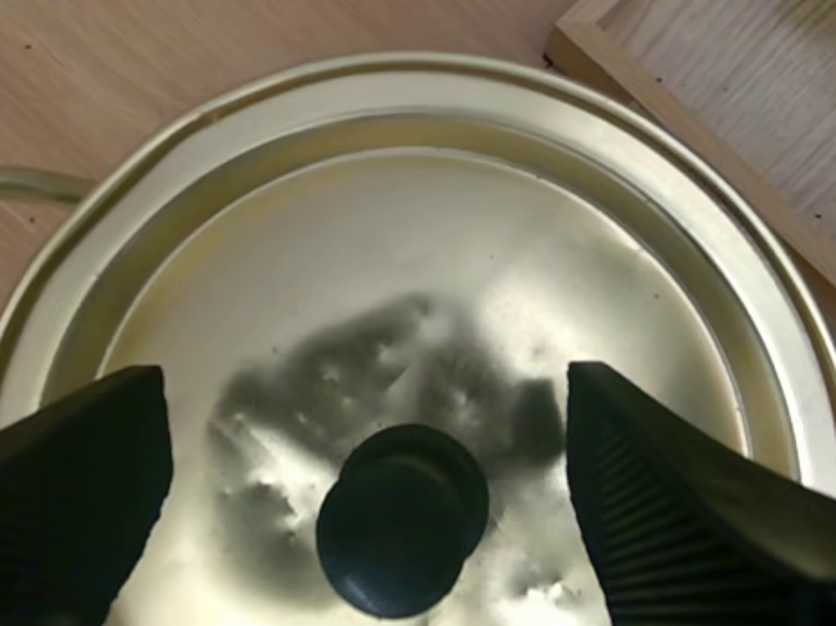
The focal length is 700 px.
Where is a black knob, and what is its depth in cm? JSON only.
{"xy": [403, 520], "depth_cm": 10.4}
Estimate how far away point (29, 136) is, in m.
0.217
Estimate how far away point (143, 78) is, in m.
0.218
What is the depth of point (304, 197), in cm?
14.2
